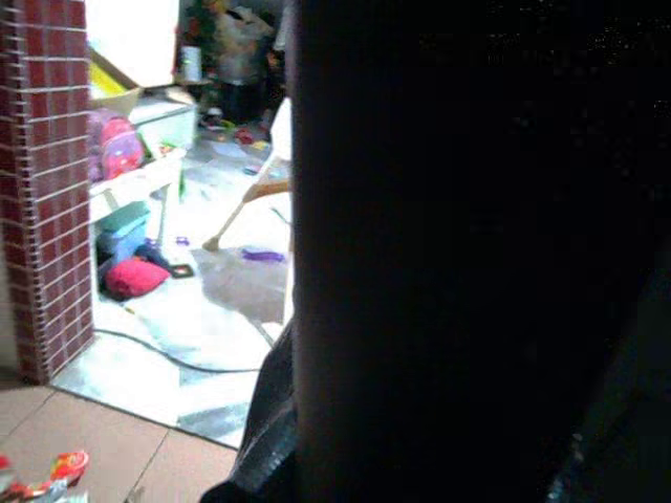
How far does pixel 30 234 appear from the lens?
765 mm

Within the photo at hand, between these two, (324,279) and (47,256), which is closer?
(324,279)

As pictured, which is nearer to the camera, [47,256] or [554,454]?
[554,454]

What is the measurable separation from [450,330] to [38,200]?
881mm

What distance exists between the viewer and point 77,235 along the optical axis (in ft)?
2.90

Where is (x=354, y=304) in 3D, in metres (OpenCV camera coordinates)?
(0.003, 0.009, 0.062)

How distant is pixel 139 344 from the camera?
3.646 ft

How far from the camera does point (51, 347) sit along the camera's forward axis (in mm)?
913

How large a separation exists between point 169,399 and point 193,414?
7.0cm

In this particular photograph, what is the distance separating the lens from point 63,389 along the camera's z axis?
0.95 m

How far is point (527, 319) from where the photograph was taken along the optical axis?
0.187 feet

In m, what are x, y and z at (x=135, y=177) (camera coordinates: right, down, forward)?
(-0.519, -0.174, 1.101)

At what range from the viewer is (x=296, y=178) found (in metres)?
0.06

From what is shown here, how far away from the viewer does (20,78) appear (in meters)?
0.64

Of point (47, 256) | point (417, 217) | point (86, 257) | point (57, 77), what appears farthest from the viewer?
point (86, 257)

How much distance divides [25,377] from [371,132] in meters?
1.17

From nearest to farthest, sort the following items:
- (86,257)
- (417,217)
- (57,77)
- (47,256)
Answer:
(417,217) < (57,77) < (47,256) < (86,257)

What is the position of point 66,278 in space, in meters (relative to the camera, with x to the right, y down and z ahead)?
(-0.565, 0.069, 0.891)

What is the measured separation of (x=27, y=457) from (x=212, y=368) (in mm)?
399

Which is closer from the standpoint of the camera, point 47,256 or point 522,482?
point 522,482

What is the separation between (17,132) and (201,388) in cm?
66.5

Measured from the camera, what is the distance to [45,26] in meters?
0.66

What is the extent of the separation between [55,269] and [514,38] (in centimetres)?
99.3
